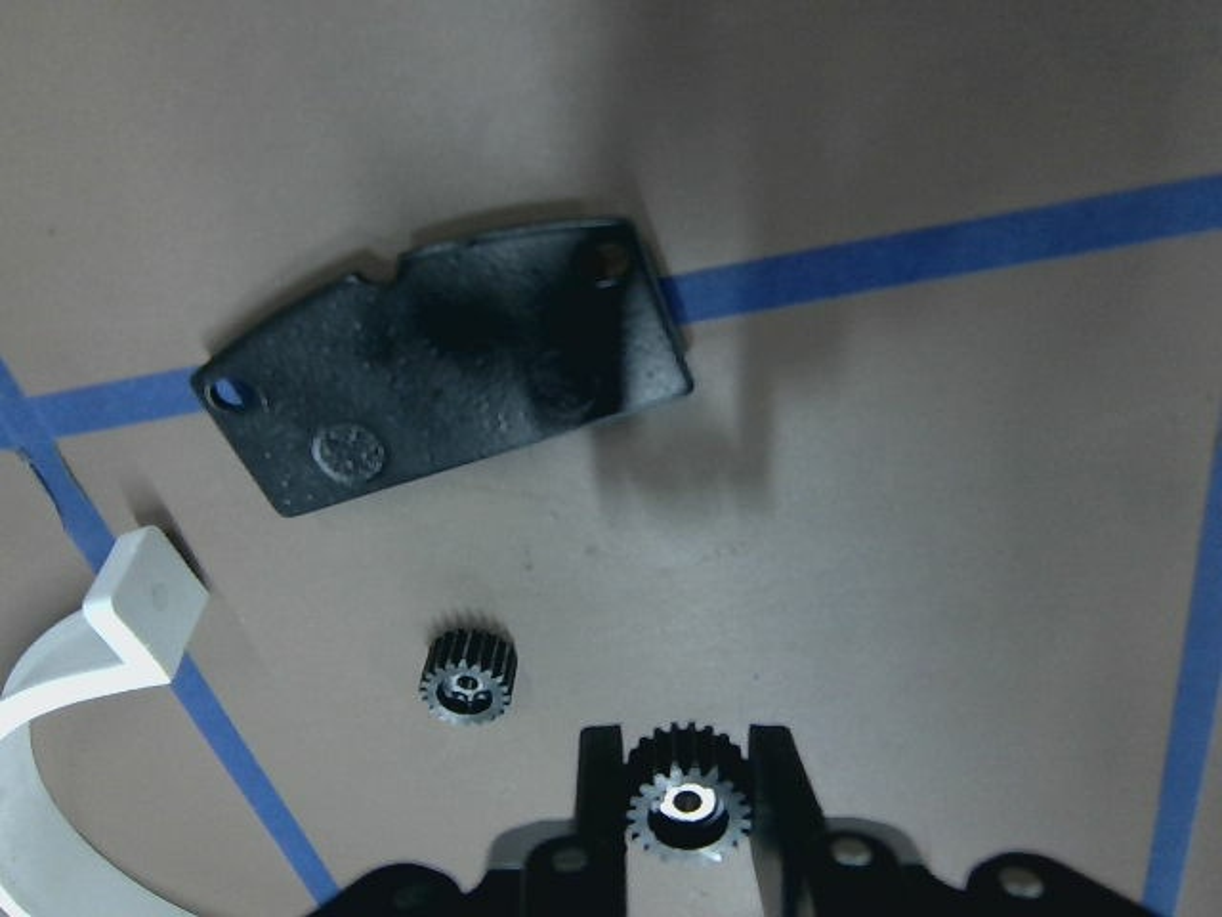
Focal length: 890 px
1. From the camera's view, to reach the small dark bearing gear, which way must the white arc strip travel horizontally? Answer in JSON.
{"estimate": "right"}
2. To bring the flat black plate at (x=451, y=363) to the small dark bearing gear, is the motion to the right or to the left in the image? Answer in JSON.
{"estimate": "right"}
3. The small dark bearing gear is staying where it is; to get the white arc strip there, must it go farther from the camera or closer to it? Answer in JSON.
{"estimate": "closer"}
